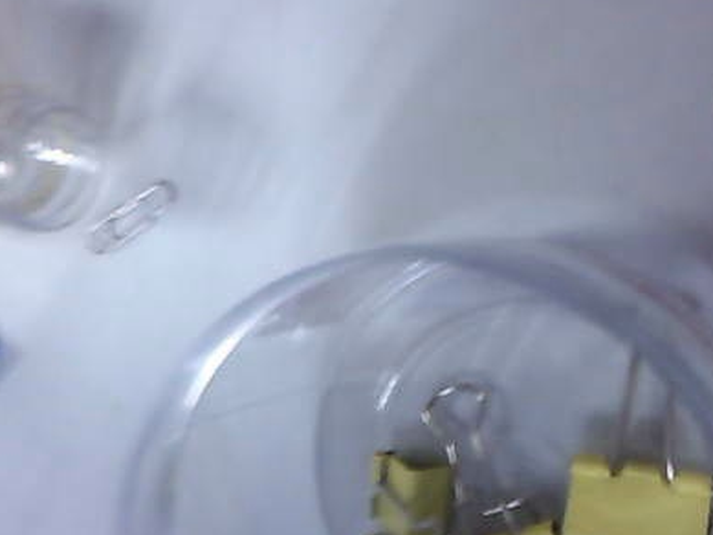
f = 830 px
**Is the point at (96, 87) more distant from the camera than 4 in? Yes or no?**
Yes.

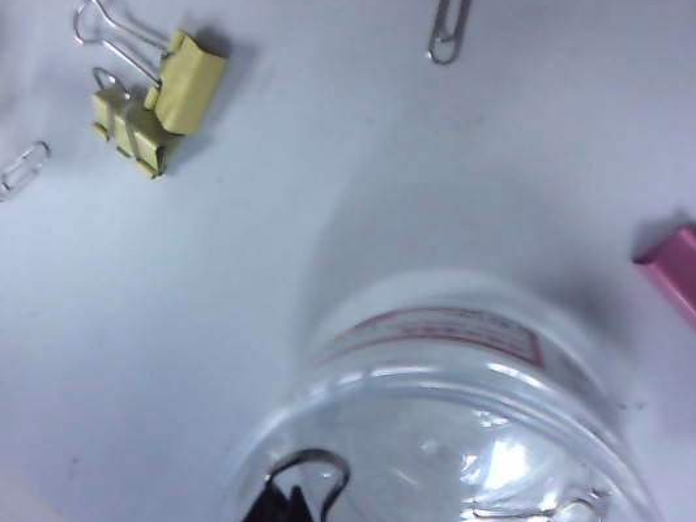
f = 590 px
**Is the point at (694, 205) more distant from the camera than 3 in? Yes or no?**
Yes.

